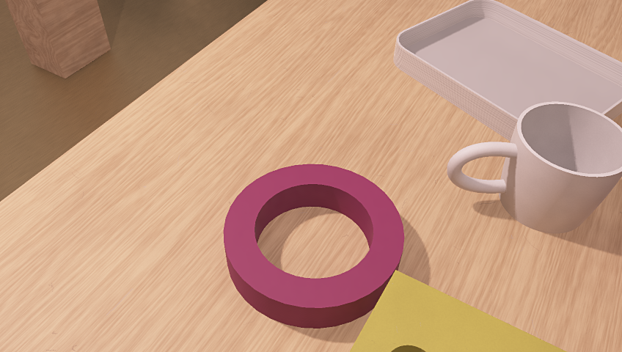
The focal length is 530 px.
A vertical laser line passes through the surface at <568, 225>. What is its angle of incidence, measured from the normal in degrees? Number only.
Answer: 82
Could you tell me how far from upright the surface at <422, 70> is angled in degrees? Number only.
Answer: 0
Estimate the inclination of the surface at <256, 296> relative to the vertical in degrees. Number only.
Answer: 0
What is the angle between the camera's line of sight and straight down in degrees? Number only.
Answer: 44
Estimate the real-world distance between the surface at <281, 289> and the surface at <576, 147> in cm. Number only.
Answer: 24.1
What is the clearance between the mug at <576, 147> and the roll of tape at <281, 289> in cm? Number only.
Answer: 4.5
